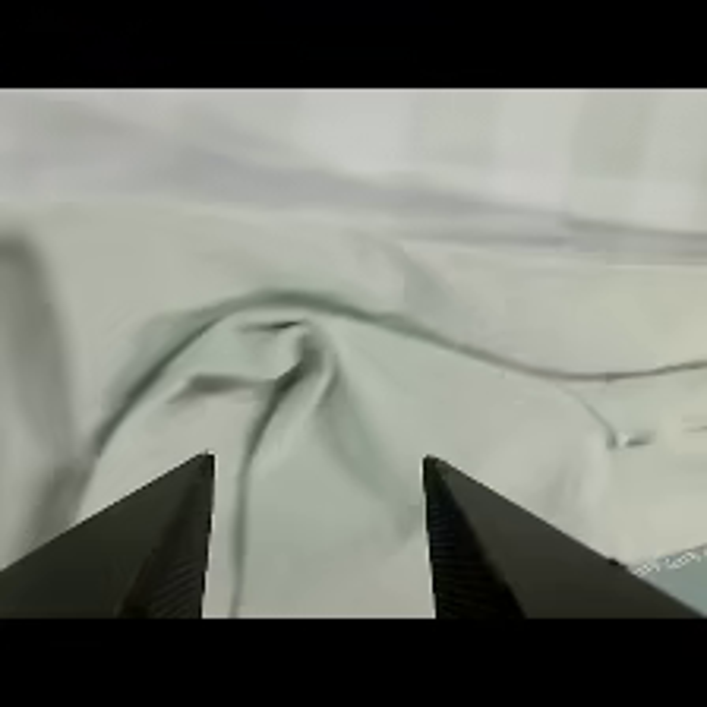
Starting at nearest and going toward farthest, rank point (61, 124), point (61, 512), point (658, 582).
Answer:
point (61, 124)
point (61, 512)
point (658, 582)

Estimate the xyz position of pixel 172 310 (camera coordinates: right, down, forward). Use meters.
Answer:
(-0.053, -0.018, 0.254)

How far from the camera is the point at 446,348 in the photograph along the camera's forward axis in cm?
31.5

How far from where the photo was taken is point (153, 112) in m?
0.224

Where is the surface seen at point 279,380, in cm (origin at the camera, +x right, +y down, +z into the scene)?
(-1.9, 0.5, 28.4)

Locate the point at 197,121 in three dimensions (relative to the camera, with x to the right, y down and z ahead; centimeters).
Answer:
(-4.0, -7.5, 23.1)

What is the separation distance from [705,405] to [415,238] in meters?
0.221

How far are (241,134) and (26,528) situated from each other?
6.00 inches

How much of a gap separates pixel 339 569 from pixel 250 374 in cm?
11.0

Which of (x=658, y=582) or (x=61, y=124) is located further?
(x=658, y=582)

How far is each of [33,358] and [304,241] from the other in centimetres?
9.8

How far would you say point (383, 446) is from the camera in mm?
319

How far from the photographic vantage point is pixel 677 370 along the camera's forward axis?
1.266 ft

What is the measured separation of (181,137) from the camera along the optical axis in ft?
0.758

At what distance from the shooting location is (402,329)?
300mm

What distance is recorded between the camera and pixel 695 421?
409 mm

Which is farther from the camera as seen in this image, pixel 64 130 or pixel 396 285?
pixel 396 285

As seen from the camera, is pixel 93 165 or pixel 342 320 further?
pixel 342 320

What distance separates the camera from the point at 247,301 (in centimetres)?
26.5

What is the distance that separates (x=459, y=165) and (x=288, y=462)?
5.15 inches

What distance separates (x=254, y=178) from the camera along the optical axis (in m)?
0.247

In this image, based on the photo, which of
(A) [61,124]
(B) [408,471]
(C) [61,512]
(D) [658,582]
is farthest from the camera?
(D) [658,582]

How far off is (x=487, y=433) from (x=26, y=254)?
0.210 m
